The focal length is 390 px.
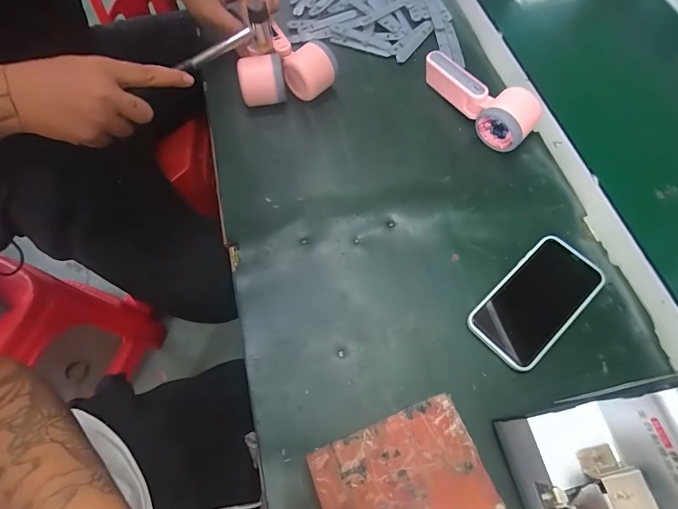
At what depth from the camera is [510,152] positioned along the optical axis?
1.595 ft

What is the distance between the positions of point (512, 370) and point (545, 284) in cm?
9.9

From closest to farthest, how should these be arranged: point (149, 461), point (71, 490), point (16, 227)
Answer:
point (71, 490)
point (149, 461)
point (16, 227)

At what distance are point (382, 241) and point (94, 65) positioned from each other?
355 mm

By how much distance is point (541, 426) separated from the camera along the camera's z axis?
0.292 meters

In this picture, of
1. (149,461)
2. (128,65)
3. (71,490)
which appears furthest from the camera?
(149,461)

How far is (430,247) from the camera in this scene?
44.5 centimetres

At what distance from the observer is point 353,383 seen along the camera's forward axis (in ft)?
1.250

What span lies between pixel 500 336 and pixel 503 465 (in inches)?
4.53

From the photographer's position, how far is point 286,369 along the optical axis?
0.388 m

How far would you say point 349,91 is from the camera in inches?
21.15

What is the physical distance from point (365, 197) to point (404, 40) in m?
0.281

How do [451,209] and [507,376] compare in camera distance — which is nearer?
[507,376]

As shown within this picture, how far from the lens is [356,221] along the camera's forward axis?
459mm

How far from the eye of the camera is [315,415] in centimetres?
36.6

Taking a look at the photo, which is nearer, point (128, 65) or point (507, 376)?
point (507, 376)

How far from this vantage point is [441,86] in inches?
20.38

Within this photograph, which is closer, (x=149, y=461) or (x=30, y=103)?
(x=30, y=103)

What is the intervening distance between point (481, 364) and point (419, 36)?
0.473m

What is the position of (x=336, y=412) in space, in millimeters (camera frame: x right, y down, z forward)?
(-2, 148, 368)

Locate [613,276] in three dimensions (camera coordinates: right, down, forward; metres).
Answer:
(0.292, 0.024, 0.415)

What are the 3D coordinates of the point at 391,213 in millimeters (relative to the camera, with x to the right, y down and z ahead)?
(62, -48, 463)

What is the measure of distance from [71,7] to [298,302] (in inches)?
23.77
